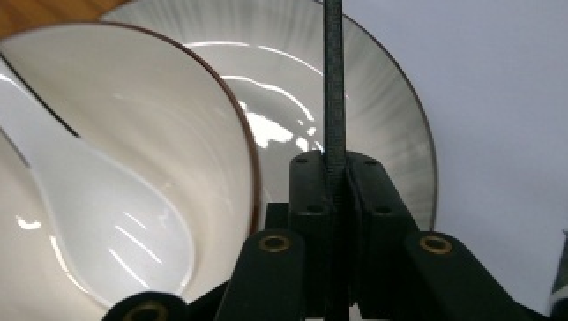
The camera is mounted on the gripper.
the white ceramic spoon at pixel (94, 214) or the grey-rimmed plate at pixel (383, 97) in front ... white ceramic spoon
